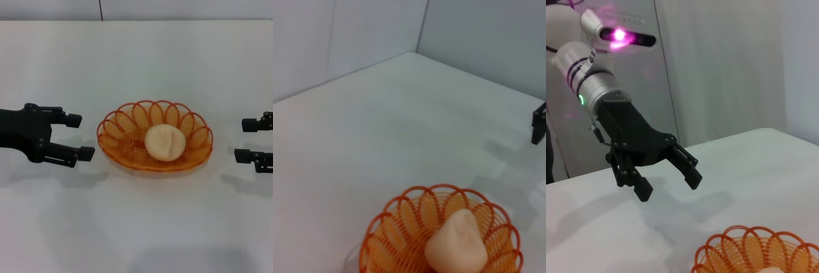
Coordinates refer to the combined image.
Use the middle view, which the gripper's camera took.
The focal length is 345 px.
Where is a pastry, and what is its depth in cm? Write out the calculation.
Position in the image: (454, 245)
Edges: (424, 255), (481, 237)
Size in pixels = sqrt((481 - 424)^2 + (255 - 237)^2) = 60 px
True size ≈ 5.2 cm
Distance = focal length * true size / size in pixels = 345 * 5.2 / 60 = 29.9 cm
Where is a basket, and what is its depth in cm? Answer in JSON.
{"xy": [397, 239], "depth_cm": 31.8}
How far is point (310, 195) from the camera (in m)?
0.376
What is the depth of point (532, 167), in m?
0.563
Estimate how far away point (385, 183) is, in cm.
42.5
